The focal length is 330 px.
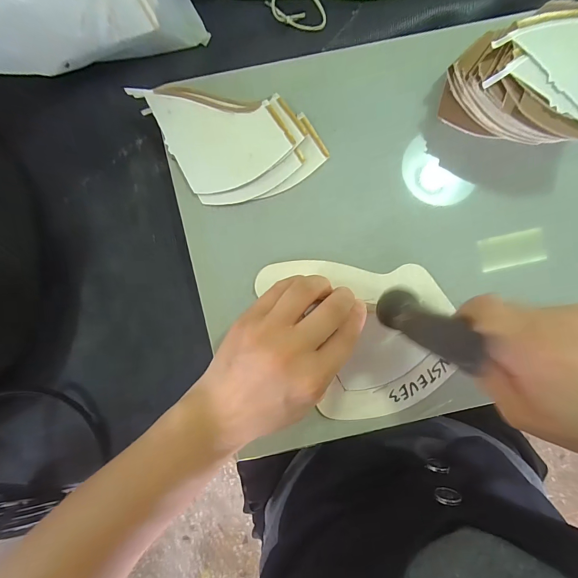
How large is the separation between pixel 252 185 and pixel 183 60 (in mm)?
123

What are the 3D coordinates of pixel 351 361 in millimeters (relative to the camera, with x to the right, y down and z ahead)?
(50, 57, 247)

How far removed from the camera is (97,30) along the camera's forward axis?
249 mm

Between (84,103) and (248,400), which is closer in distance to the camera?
(248,400)

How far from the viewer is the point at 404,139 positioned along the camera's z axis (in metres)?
0.256

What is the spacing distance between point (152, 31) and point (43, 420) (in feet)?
1.015

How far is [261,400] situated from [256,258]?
10.7 cm

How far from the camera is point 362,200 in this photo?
0.839 feet

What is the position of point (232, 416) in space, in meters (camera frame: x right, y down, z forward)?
(-0.034, 0.081, 0.203)

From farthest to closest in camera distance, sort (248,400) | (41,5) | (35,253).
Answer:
1. (35,253)
2. (41,5)
3. (248,400)

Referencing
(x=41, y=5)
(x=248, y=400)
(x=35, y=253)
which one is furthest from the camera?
(x=35, y=253)

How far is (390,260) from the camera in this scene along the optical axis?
9.90 inches

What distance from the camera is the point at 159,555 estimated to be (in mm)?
984

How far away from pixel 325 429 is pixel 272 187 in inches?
7.45

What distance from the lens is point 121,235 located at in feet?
0.902

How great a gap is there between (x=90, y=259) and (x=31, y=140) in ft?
0.314

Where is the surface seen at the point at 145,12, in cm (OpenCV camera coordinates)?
(-9.9, -19.2, 25.1)

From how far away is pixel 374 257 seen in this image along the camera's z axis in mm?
251

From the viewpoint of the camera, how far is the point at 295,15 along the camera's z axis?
0.903 ft

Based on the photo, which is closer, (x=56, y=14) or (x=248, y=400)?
(x=248, y=400)

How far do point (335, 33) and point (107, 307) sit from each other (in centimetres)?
28.5

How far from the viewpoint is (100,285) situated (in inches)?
10.77

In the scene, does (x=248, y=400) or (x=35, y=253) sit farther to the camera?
(x=35, y=253)
